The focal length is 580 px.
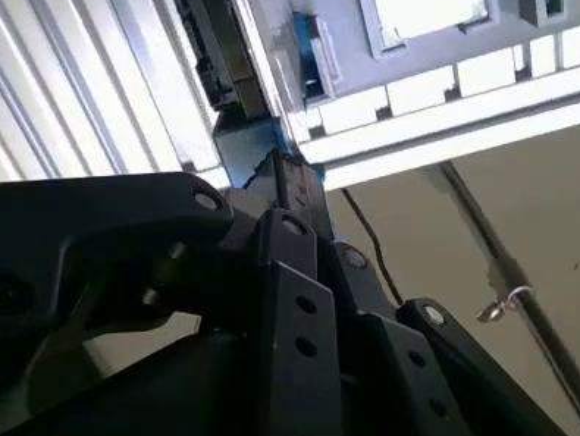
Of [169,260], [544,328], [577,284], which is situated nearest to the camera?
[169,260]

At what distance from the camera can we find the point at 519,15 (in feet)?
0.96

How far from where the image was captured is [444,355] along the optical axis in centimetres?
10.7

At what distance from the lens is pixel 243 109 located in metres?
0.16

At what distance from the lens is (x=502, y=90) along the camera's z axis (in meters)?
0.33

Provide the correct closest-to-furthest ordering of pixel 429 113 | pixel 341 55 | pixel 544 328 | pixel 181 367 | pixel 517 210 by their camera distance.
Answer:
1. pixel 181 367
2. pixel 341 55
3. pixel 429 113
4. pixel 544 328
5. pixel 517 210

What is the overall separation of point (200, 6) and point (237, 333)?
3.55 inches

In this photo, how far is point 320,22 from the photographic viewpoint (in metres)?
0.29

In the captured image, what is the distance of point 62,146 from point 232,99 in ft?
0.73

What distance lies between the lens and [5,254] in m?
0.07

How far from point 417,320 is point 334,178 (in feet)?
0.82

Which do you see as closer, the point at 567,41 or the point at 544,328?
the point at 567,41

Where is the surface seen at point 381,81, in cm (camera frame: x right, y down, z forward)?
(4.8, -7.2, 31.0)

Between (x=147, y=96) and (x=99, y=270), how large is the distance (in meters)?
0.25

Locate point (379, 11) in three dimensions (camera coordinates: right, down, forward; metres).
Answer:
(0.044, -0.101, 0.285)

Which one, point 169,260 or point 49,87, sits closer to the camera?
point 169,260

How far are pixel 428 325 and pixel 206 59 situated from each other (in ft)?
0.29

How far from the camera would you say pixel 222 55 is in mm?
153

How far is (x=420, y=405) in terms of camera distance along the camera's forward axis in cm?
8.3

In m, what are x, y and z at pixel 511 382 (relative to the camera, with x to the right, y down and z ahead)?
(0.040, 0.030, 0.107)

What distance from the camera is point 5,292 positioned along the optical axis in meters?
0.07

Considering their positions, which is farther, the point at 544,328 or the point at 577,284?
the point at 577,284
